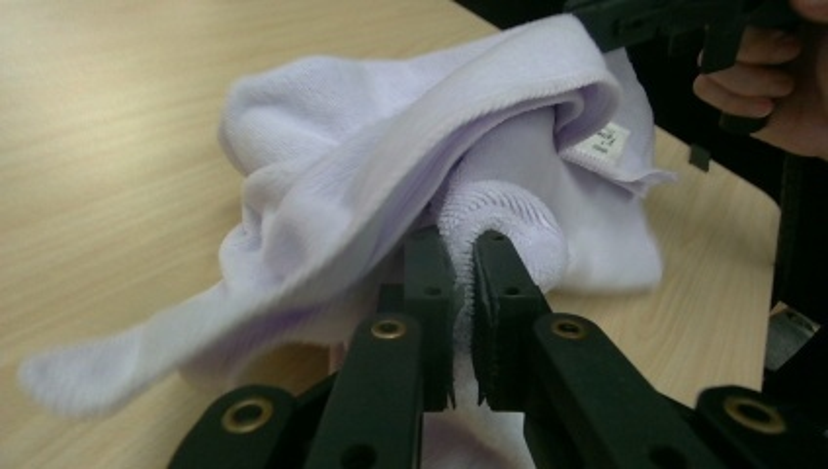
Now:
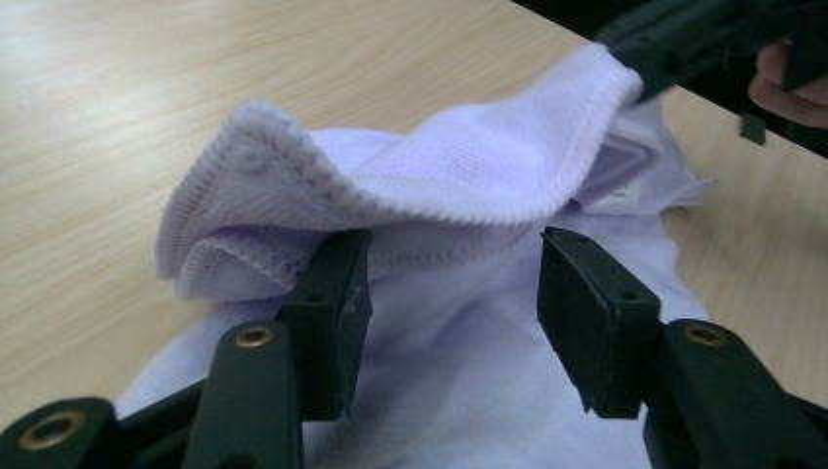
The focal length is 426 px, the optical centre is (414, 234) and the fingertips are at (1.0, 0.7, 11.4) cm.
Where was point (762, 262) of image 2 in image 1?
[699, 267]
